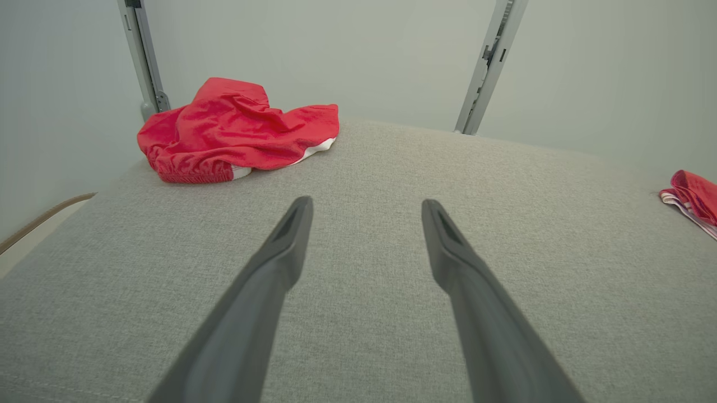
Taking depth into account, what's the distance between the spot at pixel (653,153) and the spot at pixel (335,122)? I get 114.6 centimetres.
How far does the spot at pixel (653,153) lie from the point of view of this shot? Its depth is about 89.1 centimetres.
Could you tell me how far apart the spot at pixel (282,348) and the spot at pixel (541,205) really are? The distance is about 33.7 centimetres.
